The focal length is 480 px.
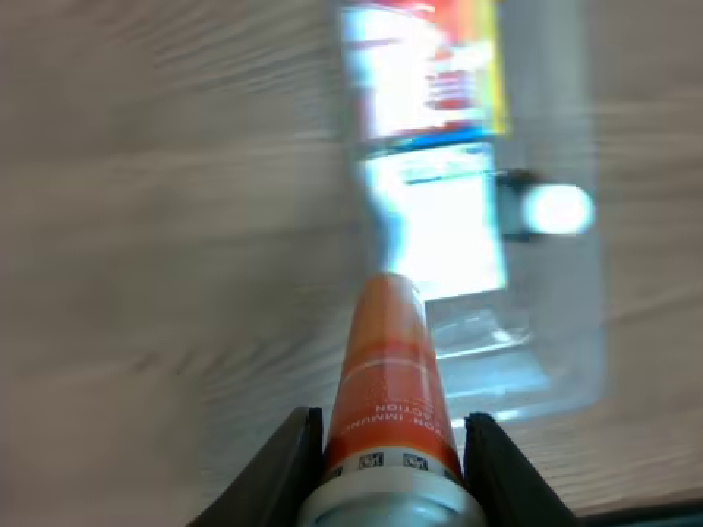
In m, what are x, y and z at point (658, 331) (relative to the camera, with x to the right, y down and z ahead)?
(0.273, 0.061, 0.400)

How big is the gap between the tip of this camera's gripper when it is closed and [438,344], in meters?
0.317

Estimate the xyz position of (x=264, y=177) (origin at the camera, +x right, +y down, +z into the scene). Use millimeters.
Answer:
(-68, -68, 384)

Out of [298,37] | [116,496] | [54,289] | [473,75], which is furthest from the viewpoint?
[116,496]

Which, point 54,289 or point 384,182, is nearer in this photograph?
point 384,182

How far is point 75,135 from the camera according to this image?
0.381 m

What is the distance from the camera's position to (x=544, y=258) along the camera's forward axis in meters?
0.391

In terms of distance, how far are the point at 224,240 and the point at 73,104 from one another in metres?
0.151

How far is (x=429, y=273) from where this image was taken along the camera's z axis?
34.9cm

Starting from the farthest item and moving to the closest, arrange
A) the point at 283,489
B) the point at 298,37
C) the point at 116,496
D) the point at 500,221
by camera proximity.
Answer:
1. the point at 116,496
2. the point at 298,37
3. the point at 500,221
4. the point at 283,489

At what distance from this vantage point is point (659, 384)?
0.406 m

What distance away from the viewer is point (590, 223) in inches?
15.24

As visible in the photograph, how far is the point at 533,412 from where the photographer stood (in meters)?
0.411

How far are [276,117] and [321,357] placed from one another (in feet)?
0.650

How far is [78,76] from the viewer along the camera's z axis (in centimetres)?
37.5

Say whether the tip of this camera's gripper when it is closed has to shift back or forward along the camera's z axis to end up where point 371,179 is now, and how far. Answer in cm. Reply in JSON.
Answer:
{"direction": "forward", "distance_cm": 25.5}

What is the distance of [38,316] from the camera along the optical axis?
401 millimetres

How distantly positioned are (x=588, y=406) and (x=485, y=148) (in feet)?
0.829

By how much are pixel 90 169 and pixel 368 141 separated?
217mm

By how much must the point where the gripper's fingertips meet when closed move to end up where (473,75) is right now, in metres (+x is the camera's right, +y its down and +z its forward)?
(0.076, -0.161, 0.221)

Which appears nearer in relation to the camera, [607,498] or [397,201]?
[397,201]

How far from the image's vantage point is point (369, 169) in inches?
13.90

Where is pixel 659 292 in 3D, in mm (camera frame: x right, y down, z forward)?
(271, 25, 394)

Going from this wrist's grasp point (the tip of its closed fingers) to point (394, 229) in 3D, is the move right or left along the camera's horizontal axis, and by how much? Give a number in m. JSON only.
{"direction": "right", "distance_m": 0.025}

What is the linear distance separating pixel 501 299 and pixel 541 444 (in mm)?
141

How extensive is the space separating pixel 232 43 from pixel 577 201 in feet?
0.912

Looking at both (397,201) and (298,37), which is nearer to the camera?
(397,201)
